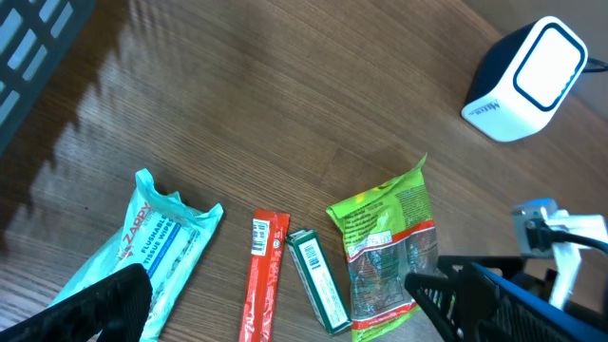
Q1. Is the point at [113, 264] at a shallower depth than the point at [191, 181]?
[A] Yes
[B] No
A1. [A]

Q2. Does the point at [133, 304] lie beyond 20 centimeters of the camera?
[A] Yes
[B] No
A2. [B]

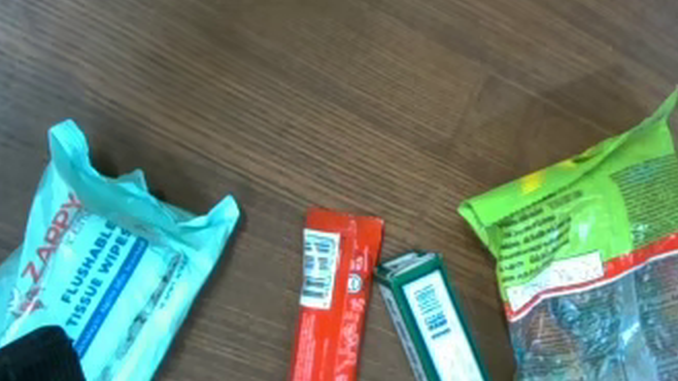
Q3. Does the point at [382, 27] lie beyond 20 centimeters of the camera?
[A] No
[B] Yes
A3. [B]

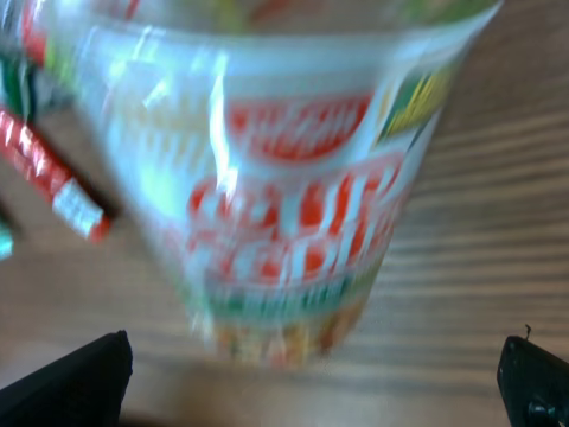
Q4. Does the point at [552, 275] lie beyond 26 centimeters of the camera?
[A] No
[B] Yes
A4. [A]

